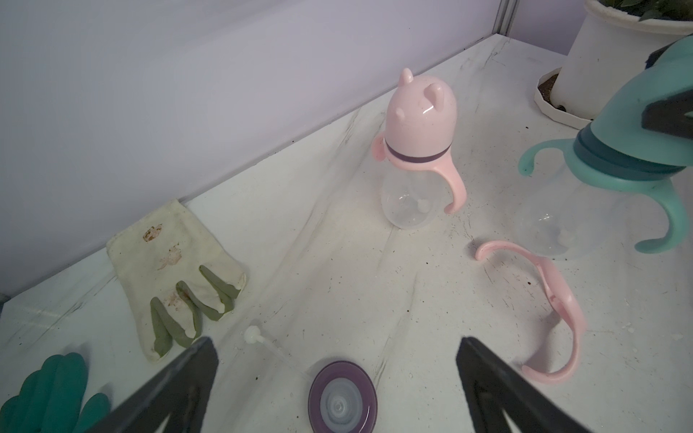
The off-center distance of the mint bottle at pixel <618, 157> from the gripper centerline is 8 inches to the right.
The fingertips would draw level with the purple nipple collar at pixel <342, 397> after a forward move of 3 inches.
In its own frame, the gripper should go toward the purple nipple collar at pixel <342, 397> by 0 inches to the right and 6 inches down.
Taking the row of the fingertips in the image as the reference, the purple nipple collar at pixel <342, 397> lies below it.
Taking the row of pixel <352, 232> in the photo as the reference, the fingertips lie below it.
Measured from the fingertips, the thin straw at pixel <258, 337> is 9 inches away.
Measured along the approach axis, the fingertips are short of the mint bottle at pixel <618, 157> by 5 inches.
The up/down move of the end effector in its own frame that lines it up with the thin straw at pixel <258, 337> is 6 inches down.
